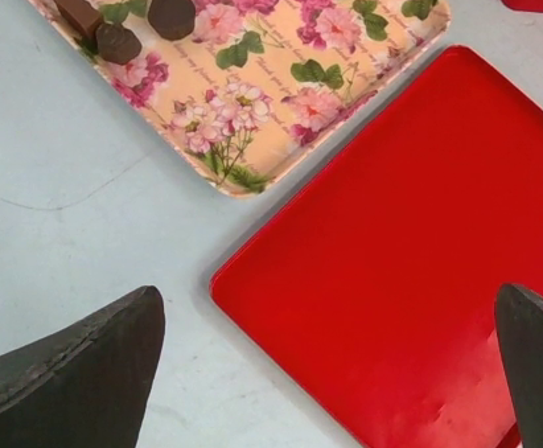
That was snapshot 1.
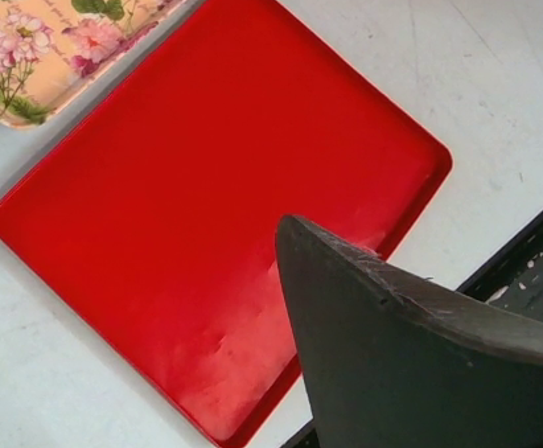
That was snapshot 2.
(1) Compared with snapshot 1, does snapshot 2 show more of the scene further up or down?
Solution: Down.
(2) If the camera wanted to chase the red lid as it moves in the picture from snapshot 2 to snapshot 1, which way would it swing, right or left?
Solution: Right.
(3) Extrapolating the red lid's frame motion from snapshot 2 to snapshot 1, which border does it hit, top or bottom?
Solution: Bottom.
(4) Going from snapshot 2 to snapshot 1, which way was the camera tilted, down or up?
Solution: Up.
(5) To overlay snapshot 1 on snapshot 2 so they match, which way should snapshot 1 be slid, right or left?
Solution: Left.
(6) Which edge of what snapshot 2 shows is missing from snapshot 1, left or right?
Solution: Right.
